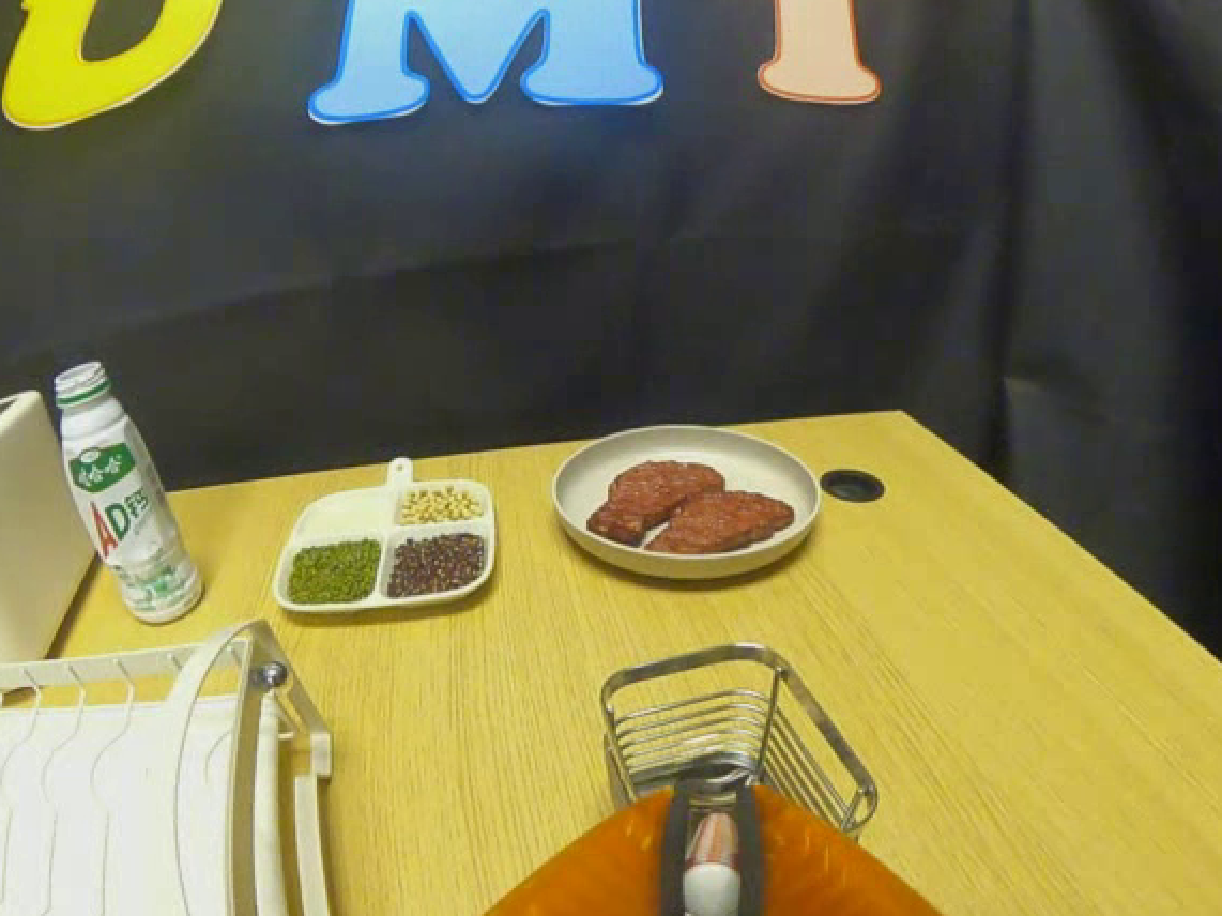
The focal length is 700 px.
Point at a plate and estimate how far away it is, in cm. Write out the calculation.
Position in the image: (756, 469)
Endpoints: (555, 502), (818, 502)
Apparent span = 818 - 555 = 263 px
Real span ≈ 18.9 cm
Distance from the camera = focal length · real span / apparent span = 700 · 18.9 / 263 = 50.3 cm
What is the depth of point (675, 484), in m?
0.50
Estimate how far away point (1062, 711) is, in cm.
33.1
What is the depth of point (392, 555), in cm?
44.5
